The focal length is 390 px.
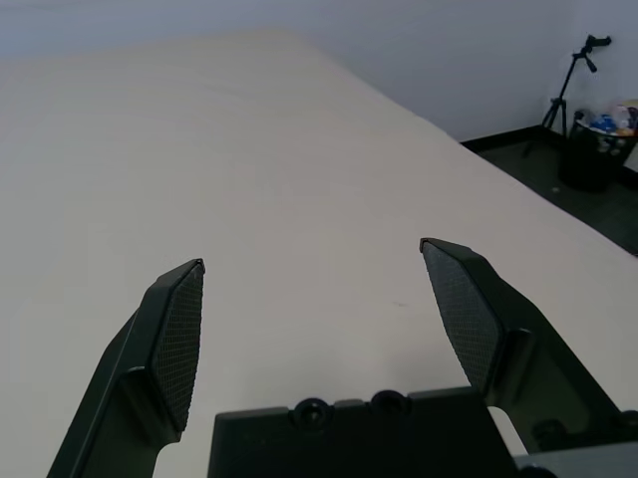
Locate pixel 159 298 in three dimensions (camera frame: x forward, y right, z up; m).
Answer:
(0.097, -0.038, -0.015)

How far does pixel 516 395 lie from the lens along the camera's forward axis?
0.09 m

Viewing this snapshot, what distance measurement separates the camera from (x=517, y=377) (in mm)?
85

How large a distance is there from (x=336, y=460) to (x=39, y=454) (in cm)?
20.8

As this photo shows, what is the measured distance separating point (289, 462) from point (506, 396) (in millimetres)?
57

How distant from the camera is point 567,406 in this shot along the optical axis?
0.07 m

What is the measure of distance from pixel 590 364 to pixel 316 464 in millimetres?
246

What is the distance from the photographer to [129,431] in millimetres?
78

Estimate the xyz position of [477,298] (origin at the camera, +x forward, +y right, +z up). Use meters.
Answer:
(0.093, 0.039, -0.014)

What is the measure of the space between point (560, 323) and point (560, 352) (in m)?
0.22

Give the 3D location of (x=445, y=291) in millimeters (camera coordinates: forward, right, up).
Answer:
(113, 38, -15)

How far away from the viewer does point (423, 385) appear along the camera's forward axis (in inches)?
8.59

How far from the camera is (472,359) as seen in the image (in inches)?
3.80

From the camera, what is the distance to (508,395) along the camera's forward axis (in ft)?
0.29

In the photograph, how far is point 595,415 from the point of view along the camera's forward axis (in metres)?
0.06

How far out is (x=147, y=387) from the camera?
0.08m
